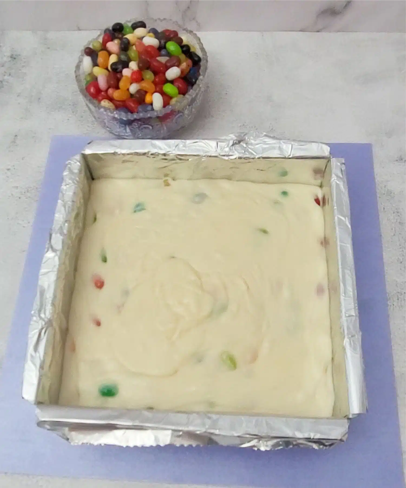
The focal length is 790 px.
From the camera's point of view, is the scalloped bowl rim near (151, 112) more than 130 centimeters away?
No

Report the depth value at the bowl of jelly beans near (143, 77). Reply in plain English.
The bowl of jelly beans near (143, 77) has a depth from the camera of 67.9 centimeters.

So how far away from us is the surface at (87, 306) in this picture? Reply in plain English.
The z-distance from the camera to the surface at (87, 306) is 60.4 centimeters.

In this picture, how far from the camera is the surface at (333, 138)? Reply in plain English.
The scene depth at the surface at (333, 138) is 72.7 centimeters.

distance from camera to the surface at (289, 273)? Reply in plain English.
Looking through the camera, the surface at (289, 273) is about 61.3 centimeters away.

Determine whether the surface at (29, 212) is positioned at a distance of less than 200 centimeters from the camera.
Yes

